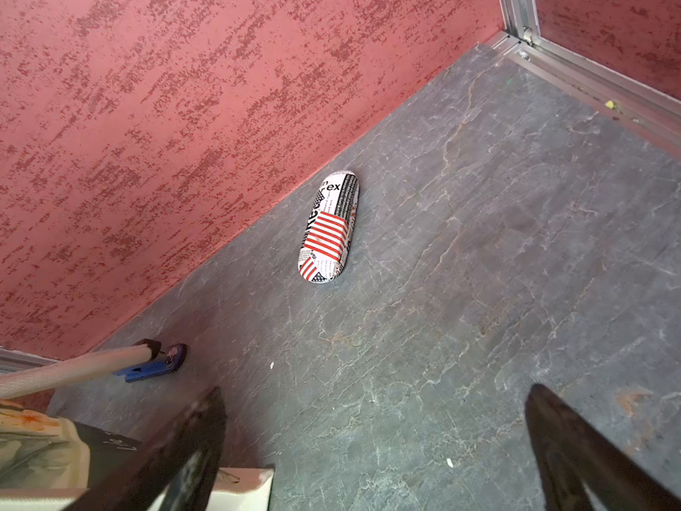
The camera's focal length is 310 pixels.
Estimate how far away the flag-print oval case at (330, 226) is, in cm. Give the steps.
Physical size: about 15.3 cm
Endpoints: (316, 282), (345, 171)
Size in pixels = sqrt((345 - 316)^2 + (282 - 171)^2) = 115 px
Distance = focal length * physical size / size in pixels = 310 * 15.3 / 115 = 41.2 cm
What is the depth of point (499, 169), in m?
0.338
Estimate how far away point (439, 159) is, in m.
0.396
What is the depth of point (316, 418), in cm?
31.1
